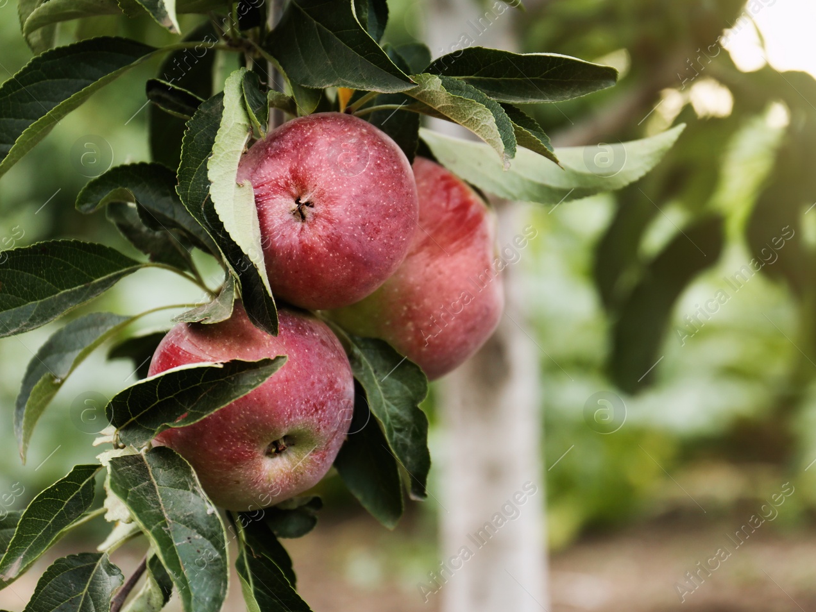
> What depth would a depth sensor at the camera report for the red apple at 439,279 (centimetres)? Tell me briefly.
Seen from the camera, the red apple at 439,279 lies at a depth of 41.8 centimeters.
